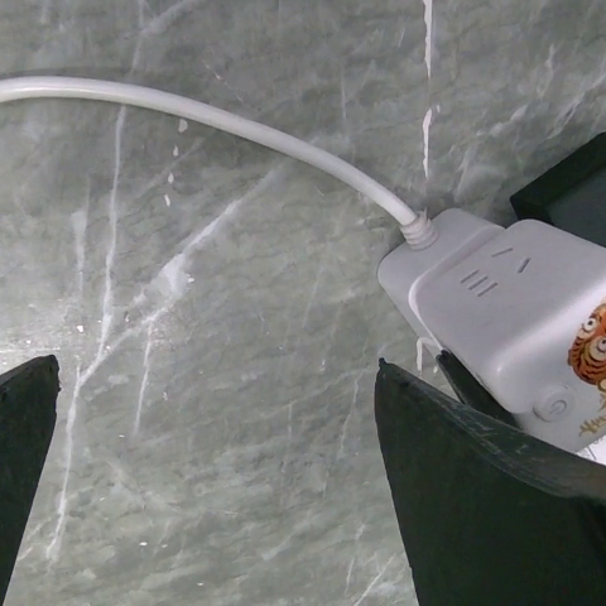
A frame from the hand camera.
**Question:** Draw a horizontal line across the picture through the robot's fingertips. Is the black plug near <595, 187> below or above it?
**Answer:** above

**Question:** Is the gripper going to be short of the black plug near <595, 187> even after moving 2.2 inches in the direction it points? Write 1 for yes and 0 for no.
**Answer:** 1

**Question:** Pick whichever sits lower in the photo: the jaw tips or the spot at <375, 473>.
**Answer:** the spot at <375, 473>

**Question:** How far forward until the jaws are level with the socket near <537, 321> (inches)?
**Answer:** 0.8

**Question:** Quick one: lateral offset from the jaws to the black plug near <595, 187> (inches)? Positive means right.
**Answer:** +5.9

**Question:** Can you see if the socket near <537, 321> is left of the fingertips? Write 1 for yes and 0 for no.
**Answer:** 0

